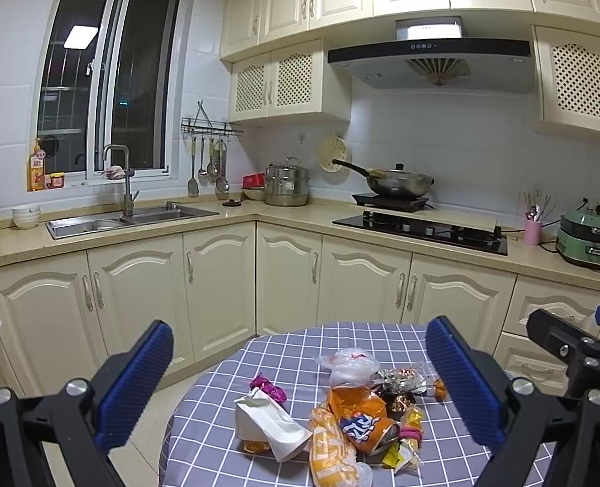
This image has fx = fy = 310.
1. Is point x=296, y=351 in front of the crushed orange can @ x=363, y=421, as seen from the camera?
nope
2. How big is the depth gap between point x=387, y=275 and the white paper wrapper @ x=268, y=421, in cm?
86 centimetres
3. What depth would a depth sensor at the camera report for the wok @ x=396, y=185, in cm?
131 centimetres
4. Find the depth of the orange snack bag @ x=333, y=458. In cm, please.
27 centimetres
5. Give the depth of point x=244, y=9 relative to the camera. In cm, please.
155 centimetres
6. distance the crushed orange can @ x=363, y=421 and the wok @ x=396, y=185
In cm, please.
114 centimetres
